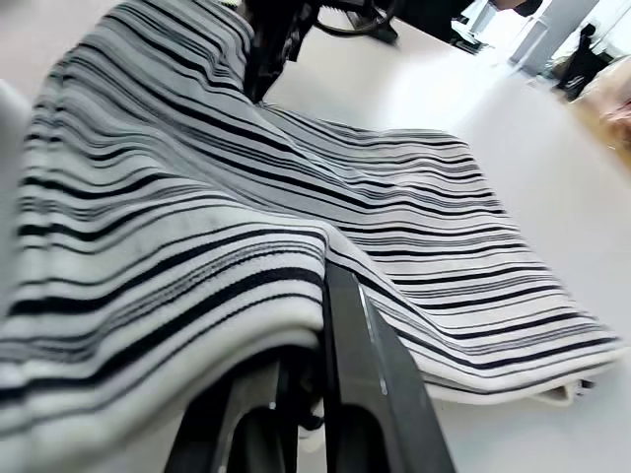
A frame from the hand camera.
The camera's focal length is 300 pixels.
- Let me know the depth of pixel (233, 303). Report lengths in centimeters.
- It's 6.2 centimeters away.
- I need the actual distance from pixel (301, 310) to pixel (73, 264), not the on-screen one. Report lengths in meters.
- Roughly 0.079 meters in a straight line.
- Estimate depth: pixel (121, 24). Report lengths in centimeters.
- Approximately 15.3 centimeters.
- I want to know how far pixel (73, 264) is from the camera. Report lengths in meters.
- I'd say 0.093 meters.
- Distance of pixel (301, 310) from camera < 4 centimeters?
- No
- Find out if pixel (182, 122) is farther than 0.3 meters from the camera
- No
